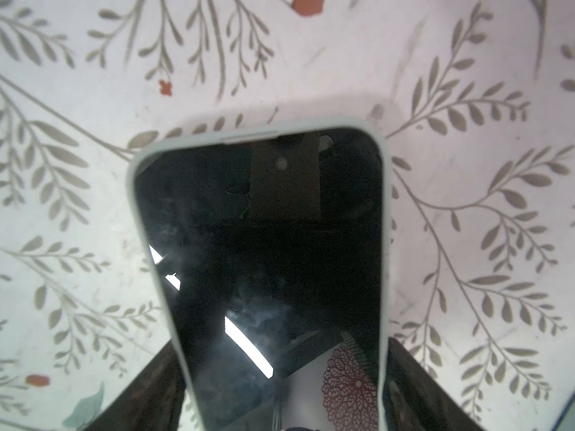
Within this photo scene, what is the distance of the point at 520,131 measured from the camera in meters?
0.075

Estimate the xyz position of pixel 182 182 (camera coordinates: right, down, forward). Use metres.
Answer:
(-0.031, -0.009, 0.071)

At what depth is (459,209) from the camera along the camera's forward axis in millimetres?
82

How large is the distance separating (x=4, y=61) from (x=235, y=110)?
0.063 m

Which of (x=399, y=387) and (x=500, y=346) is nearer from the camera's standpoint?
(x=399, y=387)

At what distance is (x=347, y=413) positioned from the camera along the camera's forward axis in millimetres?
92

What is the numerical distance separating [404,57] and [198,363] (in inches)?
4.36

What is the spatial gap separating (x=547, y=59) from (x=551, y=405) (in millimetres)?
135

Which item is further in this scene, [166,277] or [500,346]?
[500,346]

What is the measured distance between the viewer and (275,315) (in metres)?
0.079

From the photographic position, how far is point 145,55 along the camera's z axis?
0.064 metres

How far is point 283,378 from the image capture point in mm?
86

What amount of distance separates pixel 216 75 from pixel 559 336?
156 mm

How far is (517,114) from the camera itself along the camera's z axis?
7.3 cm

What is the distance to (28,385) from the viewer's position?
98 mm

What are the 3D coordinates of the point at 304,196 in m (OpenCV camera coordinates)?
(0.005, -0.005, 0.072)
